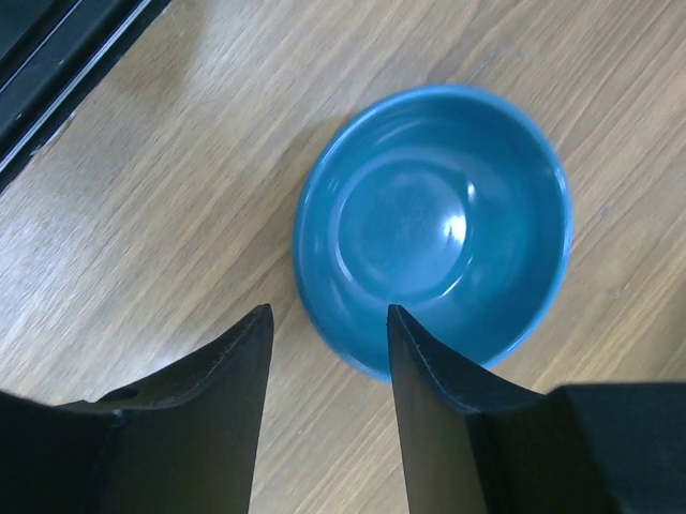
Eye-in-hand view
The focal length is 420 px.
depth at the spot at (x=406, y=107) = 0.155 m
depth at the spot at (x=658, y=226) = 0.242 m
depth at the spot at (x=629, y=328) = 0.251 m
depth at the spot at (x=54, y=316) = 0.172 m
